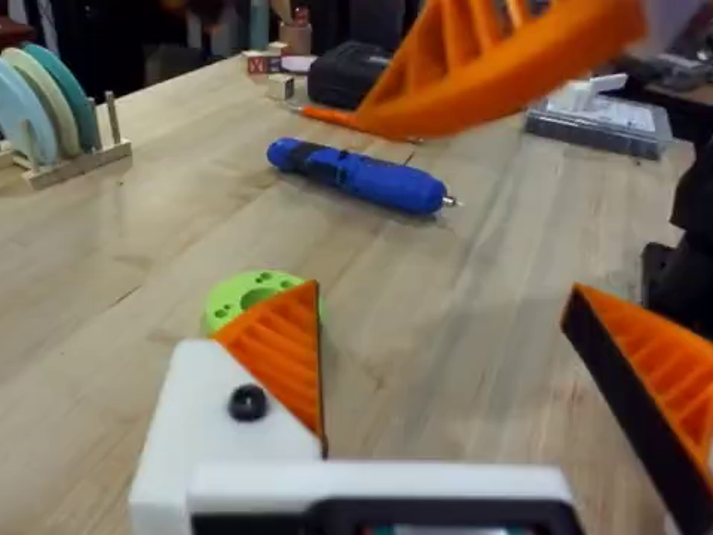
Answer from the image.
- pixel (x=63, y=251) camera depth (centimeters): 45.8
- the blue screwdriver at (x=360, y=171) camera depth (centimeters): 57.2
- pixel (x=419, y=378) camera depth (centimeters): 39.1
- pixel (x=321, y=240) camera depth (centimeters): 52.3
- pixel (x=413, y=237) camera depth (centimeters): 54.8
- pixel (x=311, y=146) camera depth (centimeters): 60.7
